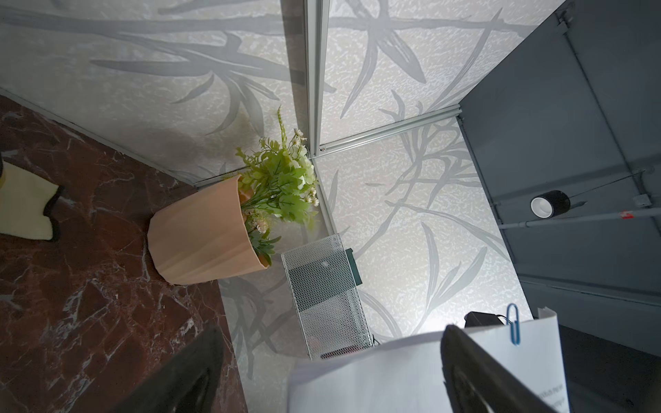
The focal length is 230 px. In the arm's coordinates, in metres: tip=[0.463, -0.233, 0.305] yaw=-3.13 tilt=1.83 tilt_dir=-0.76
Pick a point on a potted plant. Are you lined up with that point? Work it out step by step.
Potted plant: at (210, 240)
Spot straight below the gripper: left of the picture
Gap right in the picture ≈ -0.175 m (as if seen from straight overhead; perspective puts the point's pixel right of the landing spot)
Gap up in the picture ≈ 0.304 m
Picture right, in the arm's axes = (cos(yaw), sin(yaw)) = (cos(-3.13), sin(-3.13)) = (-1.000, -0.012)
Picture up, in the arm's axes = (-sin(yaw), cos(yaw)) = (0.012, -1.000)
Move = gap right × picture right + gap up × picture up = -0.175 × (-1.000, -0.012) + 0.304 × (0.012, -1.000) = (0.179, -0.302) m
Target = tip + move = (0.463, -0.233) + (0.179, -0.302) = (0.642, -0.535) m
Distance to move = √(0.179² + (-0.302)²) = 0.351 m
Lined up (within 0.02 m)? 0.351 ≥ 0.02, so no
